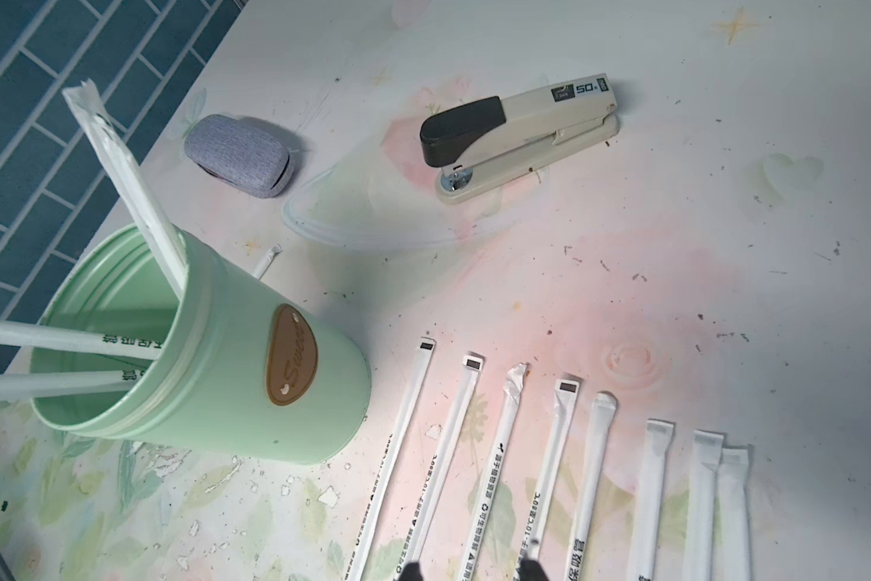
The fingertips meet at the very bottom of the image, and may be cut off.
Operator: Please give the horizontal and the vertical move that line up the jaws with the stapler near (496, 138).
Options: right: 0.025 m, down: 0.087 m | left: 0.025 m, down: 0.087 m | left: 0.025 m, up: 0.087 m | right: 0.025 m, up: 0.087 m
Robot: right: 0.025 m, up: 0.087 m
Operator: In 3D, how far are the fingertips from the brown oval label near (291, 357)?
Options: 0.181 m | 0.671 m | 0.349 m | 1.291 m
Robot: 0.181 m
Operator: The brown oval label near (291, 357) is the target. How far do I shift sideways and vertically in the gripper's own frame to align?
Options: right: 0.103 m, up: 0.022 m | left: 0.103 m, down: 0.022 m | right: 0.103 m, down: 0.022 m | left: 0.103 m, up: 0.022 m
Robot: left: 0.103 m, down: 0.022 m
